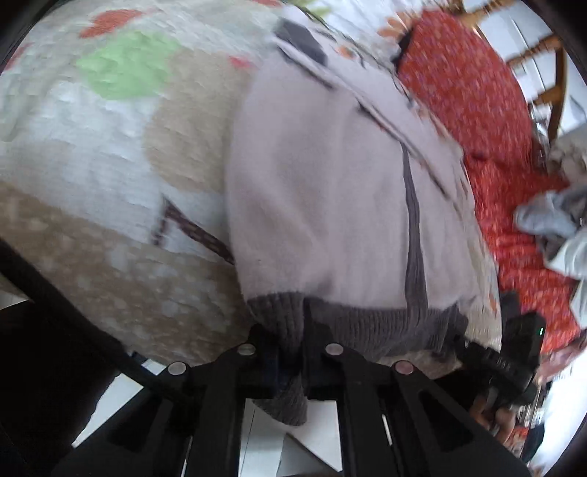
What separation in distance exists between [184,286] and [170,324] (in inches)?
0.92

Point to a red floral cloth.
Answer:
[477,91]

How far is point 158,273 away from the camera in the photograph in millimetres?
99

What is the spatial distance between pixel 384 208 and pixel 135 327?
20.2 centimetres

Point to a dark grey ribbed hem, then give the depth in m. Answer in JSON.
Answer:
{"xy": [367, 315], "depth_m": 0.142}

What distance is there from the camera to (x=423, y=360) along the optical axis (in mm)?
186

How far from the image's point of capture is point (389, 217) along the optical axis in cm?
18.3

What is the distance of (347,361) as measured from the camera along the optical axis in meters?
0.07

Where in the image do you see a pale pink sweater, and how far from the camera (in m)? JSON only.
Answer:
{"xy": [330, 183], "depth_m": 0.152}

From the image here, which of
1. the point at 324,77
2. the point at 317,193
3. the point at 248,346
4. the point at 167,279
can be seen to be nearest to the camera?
the point at 248,346

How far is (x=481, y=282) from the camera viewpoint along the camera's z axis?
0.37 meters

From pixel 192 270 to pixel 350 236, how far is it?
0.10 m

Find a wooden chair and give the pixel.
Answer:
[550,91]

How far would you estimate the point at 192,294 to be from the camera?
108 millimetres

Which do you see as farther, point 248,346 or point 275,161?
point 275,161

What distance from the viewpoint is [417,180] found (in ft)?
0.78

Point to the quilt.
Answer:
(91, 183)

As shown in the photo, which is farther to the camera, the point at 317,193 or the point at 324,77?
the point at 324,77

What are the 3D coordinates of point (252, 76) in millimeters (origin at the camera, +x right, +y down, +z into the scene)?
(-31, -142, 148)

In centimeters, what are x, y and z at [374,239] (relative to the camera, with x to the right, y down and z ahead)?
(6.5, -0.5, 16.6)

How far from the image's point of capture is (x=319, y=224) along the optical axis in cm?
13.6

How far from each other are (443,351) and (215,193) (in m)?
0.30
